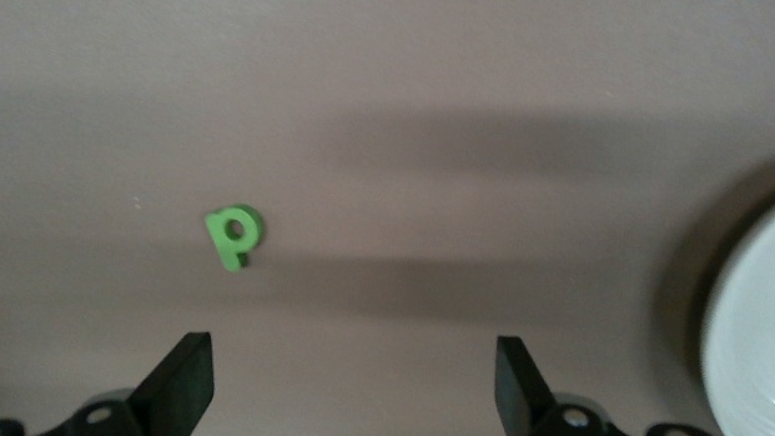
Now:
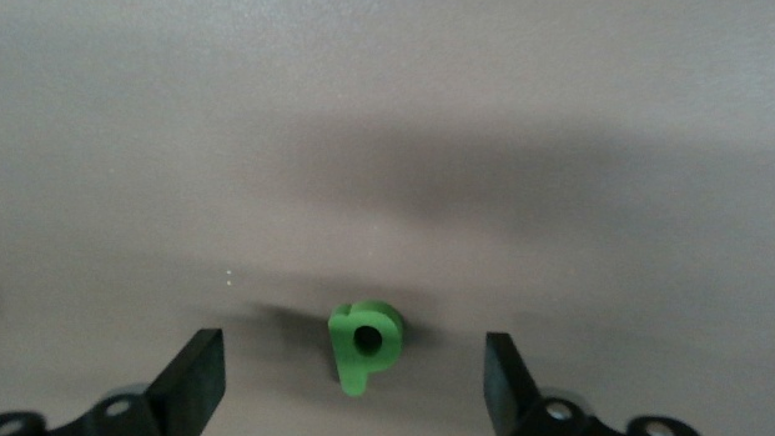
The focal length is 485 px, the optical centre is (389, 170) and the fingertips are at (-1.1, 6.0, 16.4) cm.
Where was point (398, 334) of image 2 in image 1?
[255, 223]
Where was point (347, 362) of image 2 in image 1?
[223, 247]
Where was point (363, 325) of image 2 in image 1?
[229, 218]
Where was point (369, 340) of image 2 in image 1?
[239, 231]
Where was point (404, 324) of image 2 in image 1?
[260, 217]
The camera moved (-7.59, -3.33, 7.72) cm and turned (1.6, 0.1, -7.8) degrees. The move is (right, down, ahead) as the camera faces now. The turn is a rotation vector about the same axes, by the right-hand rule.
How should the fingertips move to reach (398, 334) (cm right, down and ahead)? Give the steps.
Same point in image 1: (255, 223)
Lens distortion: small
With the camera's turn undone = (255, 223) rotated by (-1.6, -0.1, 7.8) degrees = (247, 218)
Parallax in x = 247 - 398 = -151 px
Pixels from centre = 247 - 389 = -142 px
Depth = (focal length · move right - pixels from centre · move ahead) / parallax = (485 · (-7.59) - (-142) · 7.72) / (-151) = (-3681.15 - (-1096.24)) / (-151) = -2584.91 / (-151) = 17.1 cm
Right of the camera = (x - centre x) · depth / focal length = (398 - 389) · 17.1 / 485 = 0.3 cm
Down from the camera = (y - centre y) · depth / focal length = (334 - 170) · 17.1 / 485 = 5.8 cm
Offset = (right, down, depth) - fingertips = (0.3, 5.8, 17.1) - (-1.1, 6.0, 16.4) = (1.4, -0.2, 0.7) cm
Between the fingers? maybe
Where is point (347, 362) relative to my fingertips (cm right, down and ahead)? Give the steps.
Same point in image 1: (223, 247)
Lens distortion: small
With the camera's turn undone = (223, 247) rotated by (-1.6, -0.1, 7.8) degrees = (211, 237)
Parallax in x = 211 - 347 = -136 px
Pixels from centre = 211 - 389 = -178 px
Depth = (focal length · move right - pixels from centre · move ahead) / parallax = (485 · (-7.59) - (-178) · 7.72) / (-136) = (-3681.15 - (-1374.16)) / (-136) = -2306.99 / (-136) = 17.0 cm
Right of the camera = (x - centre x) · depth / focal length = (347 - 389) · 17.0 / 485 = -1.5 cm
Down from the camera = (y - centre y) · depth / focal length = (362 - 170) · 17.0 / 485 = 6.7 cm
Offset = (right, down, depth) - fingertips = (-1.5, 6.7, 17.0) - (-1.1, 6.0, 16.4) = (-0.4, 0.7, 0.6) cm
Between the fingers? maybe
